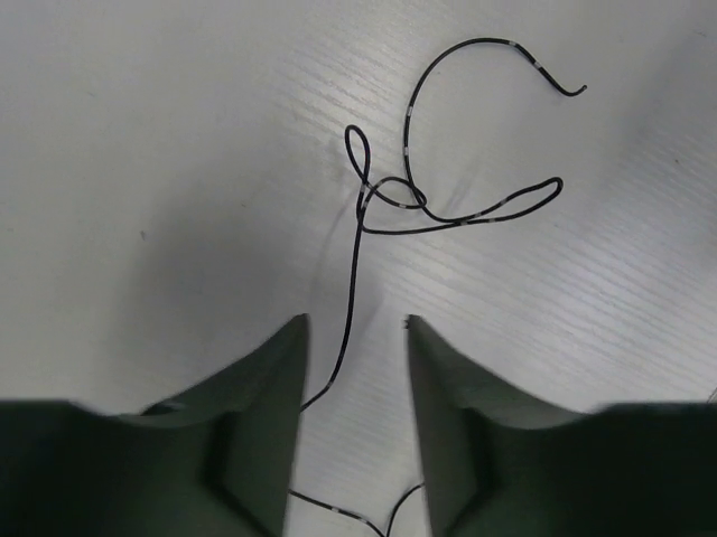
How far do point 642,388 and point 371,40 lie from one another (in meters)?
0.192

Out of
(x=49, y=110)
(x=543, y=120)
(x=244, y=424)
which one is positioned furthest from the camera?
(x=543, y=120)

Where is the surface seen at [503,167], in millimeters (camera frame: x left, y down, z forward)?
(-54, -41, 166)

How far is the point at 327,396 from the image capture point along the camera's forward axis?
17.8 cm

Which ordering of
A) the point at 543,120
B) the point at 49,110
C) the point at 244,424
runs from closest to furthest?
the point at 244,424 < the point at 49,110 < the point at 543,120

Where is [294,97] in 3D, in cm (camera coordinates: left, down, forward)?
(2.3, -6.1, 14.9)

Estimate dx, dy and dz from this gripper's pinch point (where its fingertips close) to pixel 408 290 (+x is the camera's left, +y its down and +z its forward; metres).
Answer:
(-0.020, -0.011, 0.023)

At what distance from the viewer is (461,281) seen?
175 mm

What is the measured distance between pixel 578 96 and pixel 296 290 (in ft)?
0.424

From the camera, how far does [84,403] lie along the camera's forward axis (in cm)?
16.3

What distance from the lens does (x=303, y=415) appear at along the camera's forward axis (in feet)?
0.586

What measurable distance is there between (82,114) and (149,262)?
0.170 ft

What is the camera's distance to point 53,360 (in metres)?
0.158

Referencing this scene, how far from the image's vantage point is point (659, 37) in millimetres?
164

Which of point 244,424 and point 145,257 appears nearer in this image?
point 244,424

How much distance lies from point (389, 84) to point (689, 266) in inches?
6.03

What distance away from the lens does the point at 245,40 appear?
0.468 feet

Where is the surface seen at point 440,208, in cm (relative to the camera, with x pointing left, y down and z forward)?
(-3.0, -2.5, 16.6)

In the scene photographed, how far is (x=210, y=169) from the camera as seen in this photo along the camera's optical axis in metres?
0.150

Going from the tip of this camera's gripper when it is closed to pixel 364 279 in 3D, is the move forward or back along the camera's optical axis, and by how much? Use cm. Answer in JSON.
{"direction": "forward", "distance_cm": 1.9}

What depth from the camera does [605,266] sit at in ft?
0.604

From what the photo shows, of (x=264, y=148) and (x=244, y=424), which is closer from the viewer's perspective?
(x=244, y=424)

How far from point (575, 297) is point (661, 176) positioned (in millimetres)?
60

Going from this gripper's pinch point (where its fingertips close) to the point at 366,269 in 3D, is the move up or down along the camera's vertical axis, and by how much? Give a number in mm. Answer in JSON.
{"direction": "up", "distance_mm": 20}

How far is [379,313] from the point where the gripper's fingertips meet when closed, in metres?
0.025

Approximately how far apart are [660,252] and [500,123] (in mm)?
93
